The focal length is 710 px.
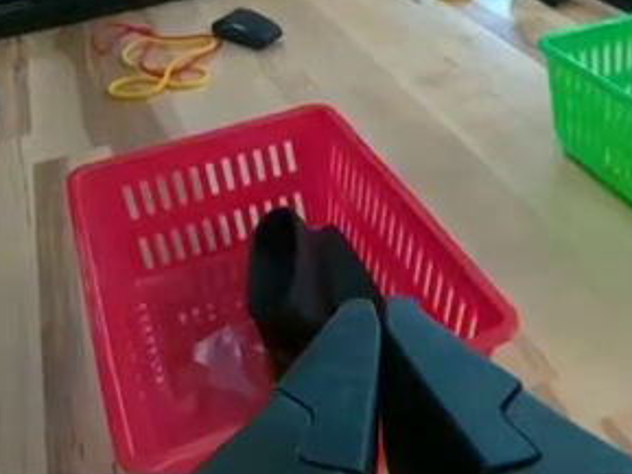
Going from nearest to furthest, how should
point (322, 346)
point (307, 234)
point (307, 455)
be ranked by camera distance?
point (307, 455)
point (322, 346)
point (307, 234)

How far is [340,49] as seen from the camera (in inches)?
19.16

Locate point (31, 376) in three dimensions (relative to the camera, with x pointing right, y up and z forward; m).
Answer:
(-0.109, -0.054, 0.276)

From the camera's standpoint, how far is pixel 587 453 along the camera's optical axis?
62 mm

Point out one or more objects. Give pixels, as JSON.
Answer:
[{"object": "red mesh basket", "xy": [182, 300]}]

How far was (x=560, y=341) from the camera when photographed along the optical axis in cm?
26.5

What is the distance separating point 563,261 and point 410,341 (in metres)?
0.230

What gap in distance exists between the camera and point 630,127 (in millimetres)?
294

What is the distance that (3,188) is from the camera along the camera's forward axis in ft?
1.266

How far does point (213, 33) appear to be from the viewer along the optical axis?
524mm

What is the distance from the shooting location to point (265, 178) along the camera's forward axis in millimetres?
309

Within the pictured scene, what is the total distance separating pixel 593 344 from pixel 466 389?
20.9 cm

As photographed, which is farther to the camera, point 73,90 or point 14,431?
point 73,90

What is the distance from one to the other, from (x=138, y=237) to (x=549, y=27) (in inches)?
13.03

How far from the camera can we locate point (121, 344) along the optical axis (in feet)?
0.729

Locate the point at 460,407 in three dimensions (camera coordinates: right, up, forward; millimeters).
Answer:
(14, -17, 71)

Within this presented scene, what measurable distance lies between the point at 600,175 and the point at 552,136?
4.7cm

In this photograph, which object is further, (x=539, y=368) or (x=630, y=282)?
(x=630, y=282)
